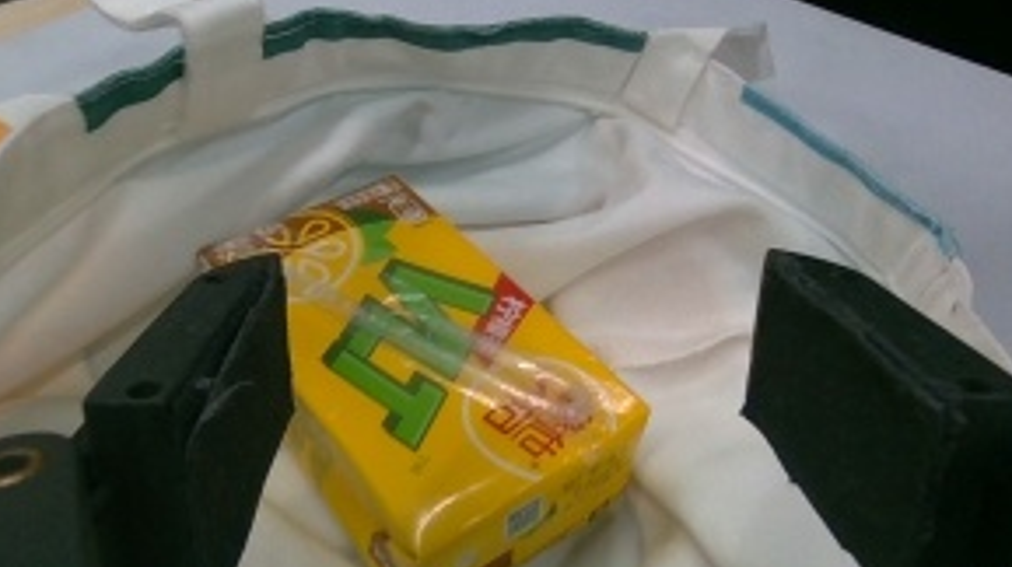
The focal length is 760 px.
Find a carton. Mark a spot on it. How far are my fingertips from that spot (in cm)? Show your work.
Where the fingertips would meet: pixel (513, 306), depth ~ 11.4 cm
Carton: pixel (460, 397), depth ~ 17.5 cm
Forward = object depth - fingertip depth = 17.5 - 11.4 = 6.1 cm
Right of the fingertips ~ -0.7 cm
Down from the fingertips ~ 2.5 cm
Distance = sqrt(forward**2 + right**2 + down**2) = sqrt(6.1**2 + (-0.7)**2 + 2.5**2) = 6.6 cm
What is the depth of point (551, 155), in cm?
27.1
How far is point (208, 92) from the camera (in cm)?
19.5
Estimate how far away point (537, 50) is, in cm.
26.3
